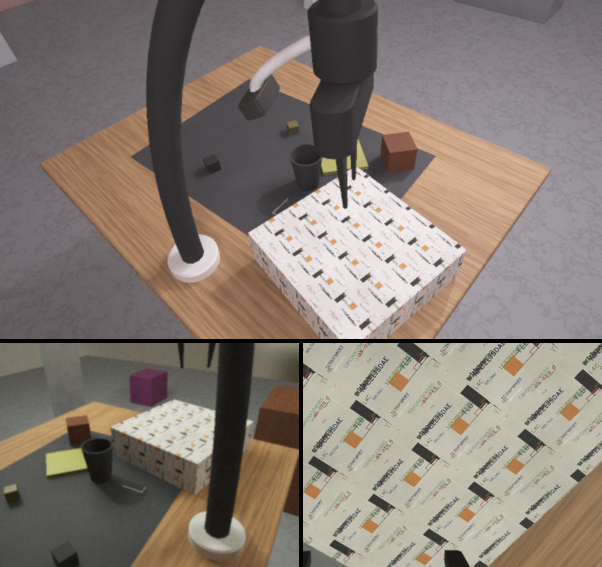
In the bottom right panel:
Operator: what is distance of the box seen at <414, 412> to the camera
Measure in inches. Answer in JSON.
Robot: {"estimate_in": 10.9}
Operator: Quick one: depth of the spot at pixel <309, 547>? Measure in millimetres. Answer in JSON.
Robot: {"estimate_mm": 1477}
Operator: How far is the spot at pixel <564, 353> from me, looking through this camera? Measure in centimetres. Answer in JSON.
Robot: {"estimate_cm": 27.2}
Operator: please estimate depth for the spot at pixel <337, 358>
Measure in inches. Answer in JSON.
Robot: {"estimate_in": 10.0}
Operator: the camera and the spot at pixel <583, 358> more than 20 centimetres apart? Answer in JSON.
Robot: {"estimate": true}
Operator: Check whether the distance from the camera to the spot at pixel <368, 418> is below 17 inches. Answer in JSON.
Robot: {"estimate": true}
